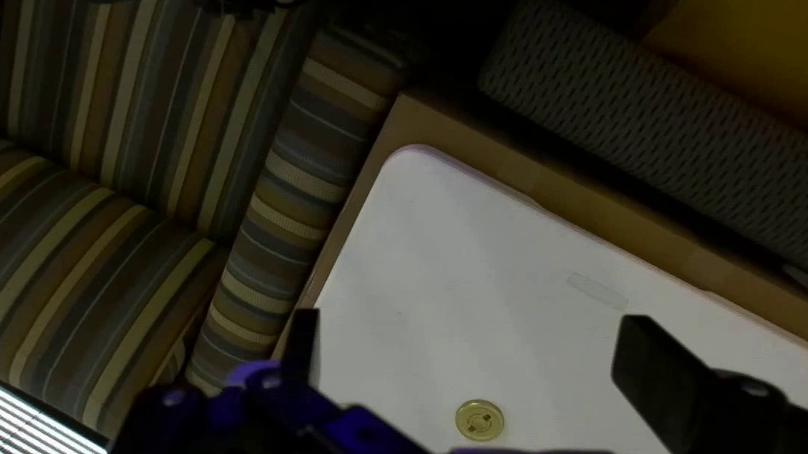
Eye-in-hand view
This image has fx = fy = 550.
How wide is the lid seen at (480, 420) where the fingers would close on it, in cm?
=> 6.8 cm
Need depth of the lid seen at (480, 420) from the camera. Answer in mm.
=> 775 mm
